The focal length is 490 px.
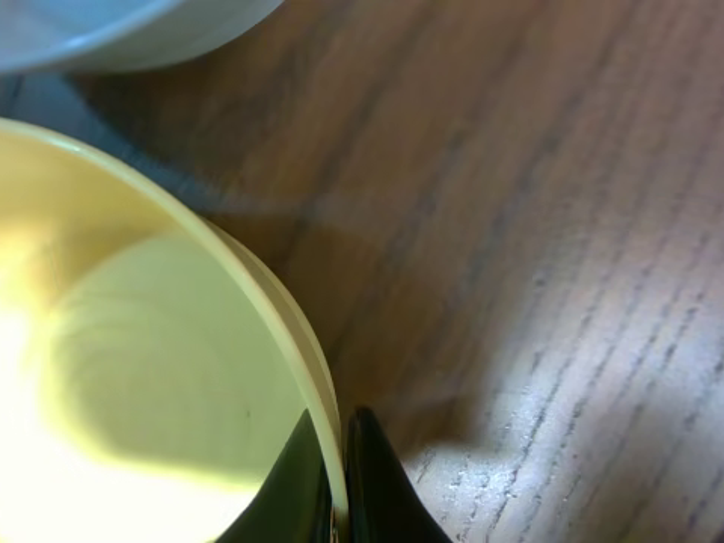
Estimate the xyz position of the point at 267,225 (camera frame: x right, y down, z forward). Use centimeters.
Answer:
(-2.1, -1.0, 10.5)

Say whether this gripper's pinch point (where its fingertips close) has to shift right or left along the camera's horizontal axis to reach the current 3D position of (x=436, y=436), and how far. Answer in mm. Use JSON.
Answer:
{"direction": "right", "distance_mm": 22}

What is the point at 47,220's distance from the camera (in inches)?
3.83

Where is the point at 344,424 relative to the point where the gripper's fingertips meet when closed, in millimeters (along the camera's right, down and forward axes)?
(2, 0, 15)

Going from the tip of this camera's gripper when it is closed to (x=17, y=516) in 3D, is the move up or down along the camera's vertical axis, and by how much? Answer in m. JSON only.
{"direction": "down", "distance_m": 0.023}

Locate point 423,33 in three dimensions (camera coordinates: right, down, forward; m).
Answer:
(0.012, -0.047, 0.097)

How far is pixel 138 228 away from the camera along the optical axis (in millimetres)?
100

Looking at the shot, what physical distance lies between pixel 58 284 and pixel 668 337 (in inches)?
5.14

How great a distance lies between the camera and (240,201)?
105 mm

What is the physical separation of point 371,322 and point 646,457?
65 millimetres

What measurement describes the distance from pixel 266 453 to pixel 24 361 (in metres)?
0.060

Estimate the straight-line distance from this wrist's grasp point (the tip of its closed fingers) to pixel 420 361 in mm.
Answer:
26

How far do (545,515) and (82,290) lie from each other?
4.50 inches

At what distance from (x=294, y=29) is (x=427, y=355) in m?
0.073

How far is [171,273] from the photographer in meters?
0.103

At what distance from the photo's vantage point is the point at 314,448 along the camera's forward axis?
0.073 meters

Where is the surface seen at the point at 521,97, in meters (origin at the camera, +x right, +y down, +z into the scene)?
(0.031, -0.034, 0.098)

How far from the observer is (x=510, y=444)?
109 millimetres

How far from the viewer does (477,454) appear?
109 millimetres

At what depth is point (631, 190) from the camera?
3.89 inches

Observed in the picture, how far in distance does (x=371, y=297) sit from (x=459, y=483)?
4.6 cm

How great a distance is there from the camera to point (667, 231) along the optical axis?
0.100 meters
